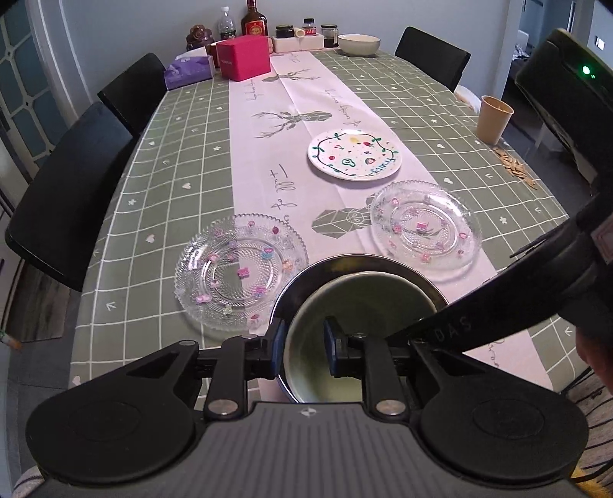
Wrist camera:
If you measured straight from point (109,126) to point (437,282) with a ruler, what would you get, in mm? Leave out the unit.
=> 676
Point (336,105) and point (319,193): which is further from the camera?
=> point (336,105)
Which is further into the scene, point (94,293) or point (109,126)?
=> point (109,126)
Please report the distance between the lens and point (437,282). (Unit: mm) Leave out the unit.
=> 294
what depth is point (111,161) at
(Unit: mm) Leave out the unit.
=> 463
